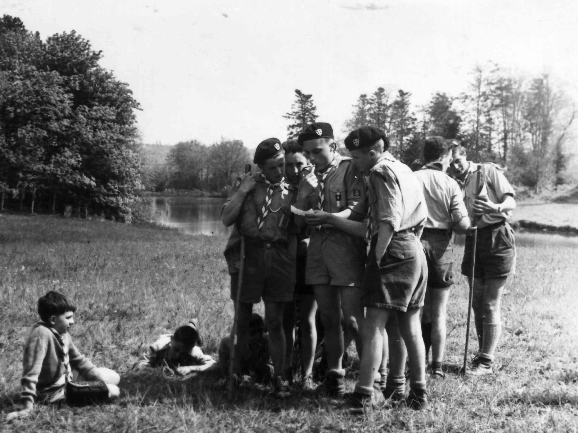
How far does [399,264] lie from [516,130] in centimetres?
3489

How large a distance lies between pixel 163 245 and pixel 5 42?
1410 inches

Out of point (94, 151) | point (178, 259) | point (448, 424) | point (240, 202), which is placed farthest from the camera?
point (94, 151)

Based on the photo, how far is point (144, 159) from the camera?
45.9 metres

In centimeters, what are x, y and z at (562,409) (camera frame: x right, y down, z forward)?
(202, 143, 408)

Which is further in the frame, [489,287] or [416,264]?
[489,287]

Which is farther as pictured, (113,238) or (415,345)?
(113,238)

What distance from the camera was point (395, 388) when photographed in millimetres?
4120

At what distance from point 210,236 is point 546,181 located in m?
21.5

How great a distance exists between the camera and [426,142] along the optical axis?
5.00m

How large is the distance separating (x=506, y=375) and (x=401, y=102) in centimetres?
4560

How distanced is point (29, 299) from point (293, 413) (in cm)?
466

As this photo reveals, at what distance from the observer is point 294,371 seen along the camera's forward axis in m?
4.91

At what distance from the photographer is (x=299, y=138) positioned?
4.51m

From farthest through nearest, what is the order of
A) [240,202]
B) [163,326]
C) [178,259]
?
[178,259] → [163,326] → [240,202]

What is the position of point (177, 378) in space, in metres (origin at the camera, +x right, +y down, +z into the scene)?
(-1.00, 1.45, 4.97)

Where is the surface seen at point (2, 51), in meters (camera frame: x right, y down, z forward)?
(-21.54, -12.42, 41.77)

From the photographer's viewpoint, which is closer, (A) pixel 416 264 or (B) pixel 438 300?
(A) pixel 416 264

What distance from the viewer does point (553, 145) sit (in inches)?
1081

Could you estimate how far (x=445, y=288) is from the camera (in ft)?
16.0

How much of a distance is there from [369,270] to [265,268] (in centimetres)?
92

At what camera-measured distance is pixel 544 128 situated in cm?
2718

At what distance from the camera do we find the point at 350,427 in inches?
146
